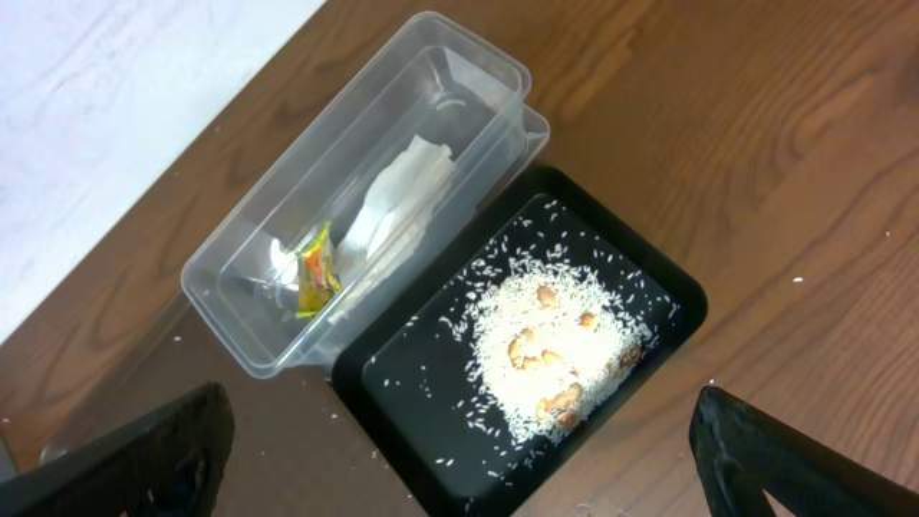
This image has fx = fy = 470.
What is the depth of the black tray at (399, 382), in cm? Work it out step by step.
Real size ~ 28.6 cm
Edges: (393, 466), (630, 230)
Apparent size = sqrt((630 - 393)**2 + (466 - 230)**2) = 334 px
Distance from the camera = focal length * real size / apparent size = 470 * 28.6 / 334 = 40.2 cm
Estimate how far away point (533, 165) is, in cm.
44.7
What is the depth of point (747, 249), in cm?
38.3
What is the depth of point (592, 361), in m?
0.385
